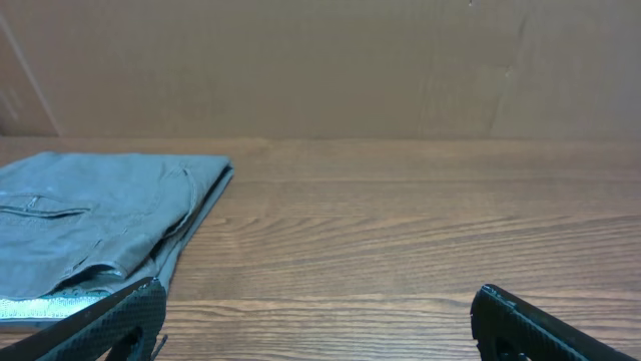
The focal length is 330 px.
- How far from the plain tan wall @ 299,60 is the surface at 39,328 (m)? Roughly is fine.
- 0.47 metres
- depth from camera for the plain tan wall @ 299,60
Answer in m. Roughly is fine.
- 0.54 metres
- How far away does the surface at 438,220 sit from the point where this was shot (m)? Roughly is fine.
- 0.41 metres
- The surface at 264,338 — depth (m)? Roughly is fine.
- 0.26 metres
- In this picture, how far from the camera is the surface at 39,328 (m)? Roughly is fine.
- 0.26 metres
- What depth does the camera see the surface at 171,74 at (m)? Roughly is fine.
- 0.55 metres
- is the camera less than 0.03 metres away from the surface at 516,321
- no
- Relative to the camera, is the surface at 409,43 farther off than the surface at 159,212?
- yes
